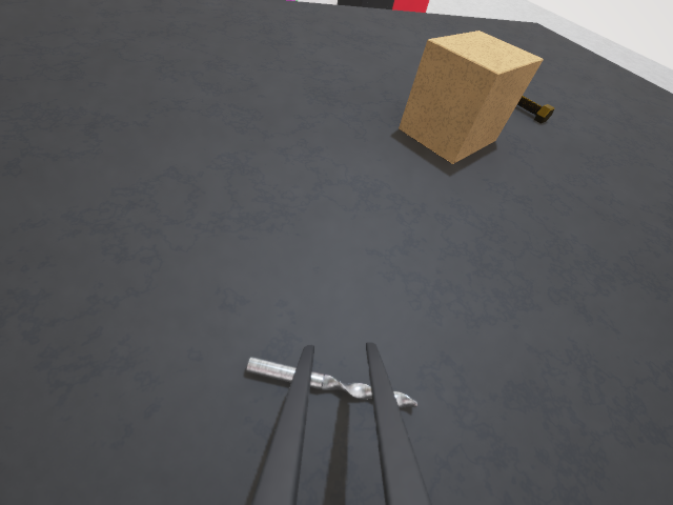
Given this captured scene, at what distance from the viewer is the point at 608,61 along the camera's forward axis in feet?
2.162

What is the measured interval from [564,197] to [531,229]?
75mm

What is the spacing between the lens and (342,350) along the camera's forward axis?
17.8 cm

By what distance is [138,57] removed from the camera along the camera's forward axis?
35.4cm

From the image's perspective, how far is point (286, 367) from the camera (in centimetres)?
16.0

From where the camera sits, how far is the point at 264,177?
0.854 ft

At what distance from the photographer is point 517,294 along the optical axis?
0.224m

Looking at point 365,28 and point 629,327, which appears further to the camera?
point 365,28

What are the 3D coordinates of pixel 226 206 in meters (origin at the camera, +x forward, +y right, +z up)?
(0.233, -0.078, 0.032)

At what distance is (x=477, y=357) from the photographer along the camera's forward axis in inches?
7.42

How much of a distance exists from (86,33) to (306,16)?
0.317 m

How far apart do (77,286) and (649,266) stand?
15.78 inches

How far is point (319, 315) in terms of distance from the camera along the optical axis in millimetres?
189

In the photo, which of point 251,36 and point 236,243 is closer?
point 236,243

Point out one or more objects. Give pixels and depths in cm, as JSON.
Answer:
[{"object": "box", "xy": [466, 93], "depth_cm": 27.7}, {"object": "bolt", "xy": [536, 109], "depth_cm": 40.9}]

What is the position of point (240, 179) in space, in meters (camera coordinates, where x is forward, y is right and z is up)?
(0.254, -0.074, 0.056)

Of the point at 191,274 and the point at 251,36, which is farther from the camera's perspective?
the point at 251,36

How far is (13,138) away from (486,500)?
1.223ft
